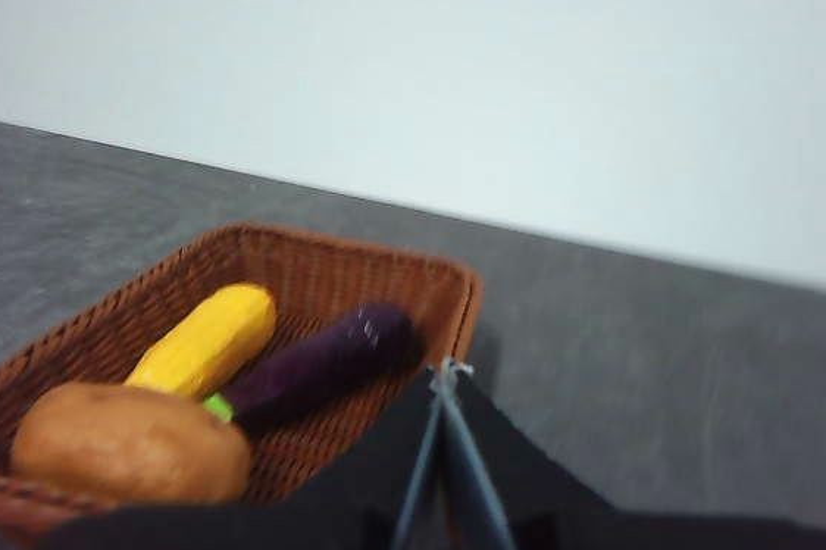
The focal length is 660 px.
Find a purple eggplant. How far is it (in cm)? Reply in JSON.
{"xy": [371, 343], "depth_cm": 38.6}
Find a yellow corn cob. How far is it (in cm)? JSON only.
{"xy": [230, 325], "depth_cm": 37.6}
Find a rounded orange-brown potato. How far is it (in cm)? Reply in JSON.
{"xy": [106, 440], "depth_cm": 25.4}
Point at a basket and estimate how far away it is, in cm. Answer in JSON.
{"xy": [318, 277], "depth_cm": 47.5}
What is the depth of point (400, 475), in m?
0.086
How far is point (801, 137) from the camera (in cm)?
68.3
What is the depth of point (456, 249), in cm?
69.0
